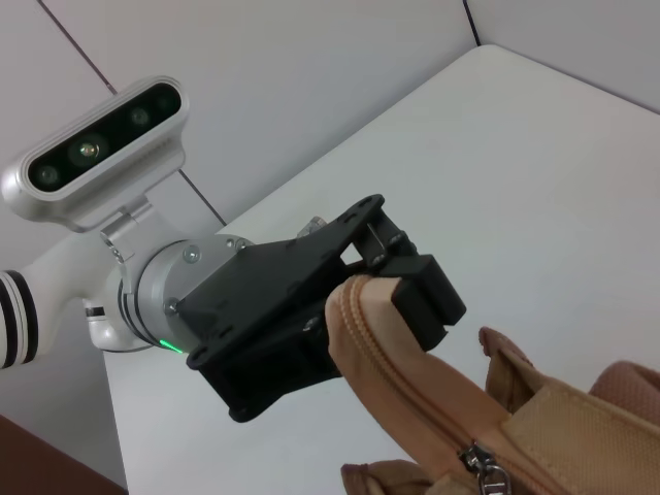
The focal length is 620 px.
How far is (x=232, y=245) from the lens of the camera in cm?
28.8

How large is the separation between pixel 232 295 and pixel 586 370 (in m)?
0.310

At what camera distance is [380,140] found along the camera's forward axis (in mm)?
750

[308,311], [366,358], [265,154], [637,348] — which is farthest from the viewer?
[265,154]

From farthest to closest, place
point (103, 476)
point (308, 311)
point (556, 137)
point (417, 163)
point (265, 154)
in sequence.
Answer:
point (103, 476) → point (265, 154) → point (417, 163) → point (556, 137) → point (308, 311)

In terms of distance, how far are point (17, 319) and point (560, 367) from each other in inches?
14.25

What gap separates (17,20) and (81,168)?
0.436 meters

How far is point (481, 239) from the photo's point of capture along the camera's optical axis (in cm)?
57.2

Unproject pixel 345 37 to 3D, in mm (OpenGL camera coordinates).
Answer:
(10, 254, -756)

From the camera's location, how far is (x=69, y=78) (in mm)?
665

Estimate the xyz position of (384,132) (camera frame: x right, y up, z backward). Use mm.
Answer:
(56, 141, -756)

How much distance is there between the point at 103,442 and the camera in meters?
0.952

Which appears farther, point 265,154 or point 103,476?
point 103,476

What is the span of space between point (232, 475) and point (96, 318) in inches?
8.32

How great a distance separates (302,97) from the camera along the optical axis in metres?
0.775

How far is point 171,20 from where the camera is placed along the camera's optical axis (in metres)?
0.671

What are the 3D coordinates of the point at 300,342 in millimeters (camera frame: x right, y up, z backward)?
(-11, -27, -181)

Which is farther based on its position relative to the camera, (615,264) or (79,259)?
(615,264)

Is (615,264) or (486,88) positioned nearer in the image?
(615,264)

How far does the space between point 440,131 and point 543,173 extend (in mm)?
152

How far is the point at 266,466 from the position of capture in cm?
53.1

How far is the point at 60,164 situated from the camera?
275mm

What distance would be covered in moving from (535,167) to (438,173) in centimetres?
10.2
